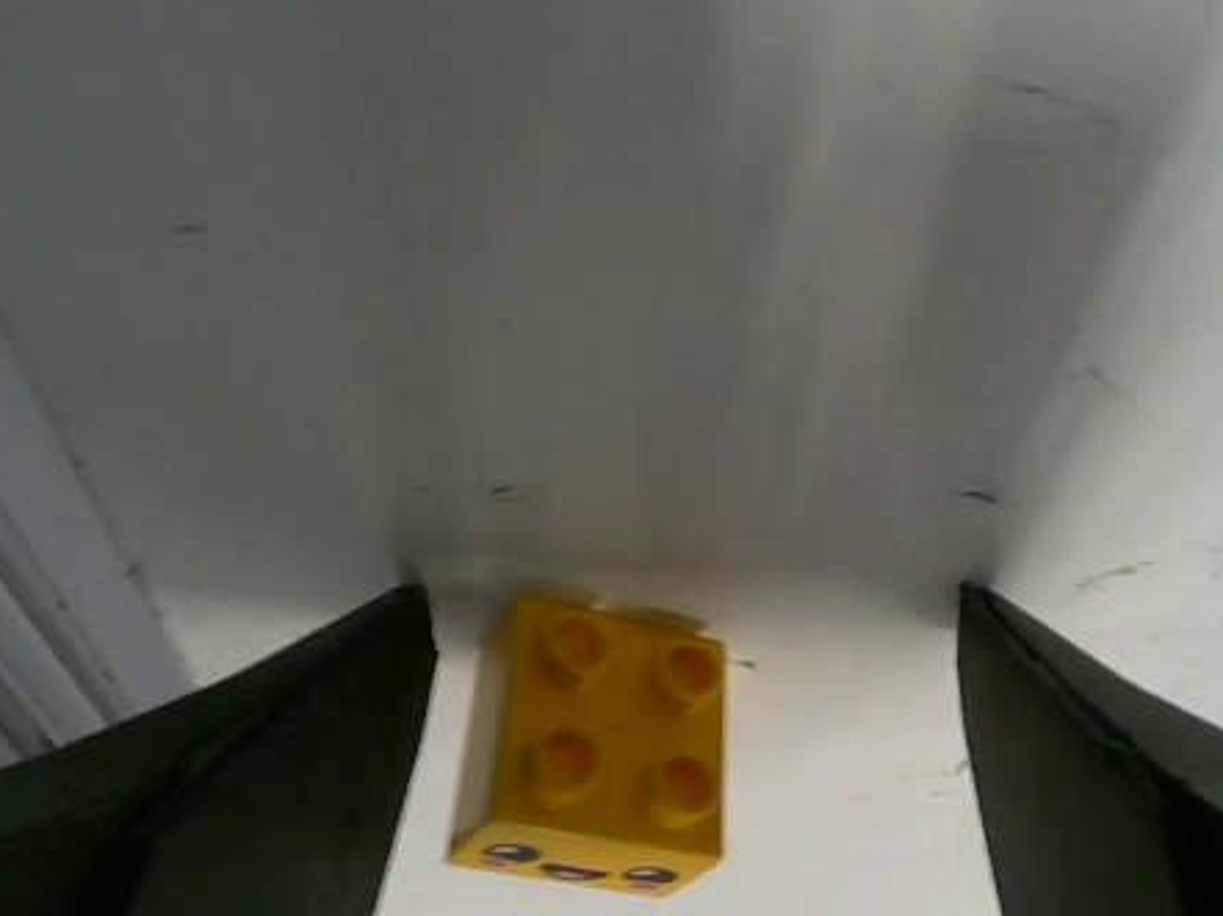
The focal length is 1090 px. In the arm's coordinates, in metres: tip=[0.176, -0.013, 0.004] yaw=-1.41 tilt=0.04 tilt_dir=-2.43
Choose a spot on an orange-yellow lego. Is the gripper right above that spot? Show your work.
Orange-yellow lego: at (596, 745)
Where the gripper would land: (693, 610)
Error right in the image ≈ -0.012 m
Error up in the image ≈ 0.003 m
Image right, in the arm's axes = (cos(yaw), sin(yaw)) = (cos(-1.41), sin(-1.41)) = (0.160, -0.987)
Image up, in the arm's axes = (-sin(yaw), cos(yaw)) = (0.987, 0.160)
Move = error right × image right + error up × image up = -0.012 × (0.160, -0.987) + 0.003 × (0.987, 0.160) = (0.001, 0.012) m
New position = tip + move = (0.176, -0.013) + (0.001, 0.012) = (0.177, -0.001) m
Distance to move = √(0.001² + 0.012²) = 0.012 m
Lined up (within 0.02 m)? 0.012 < 0.02, so yes
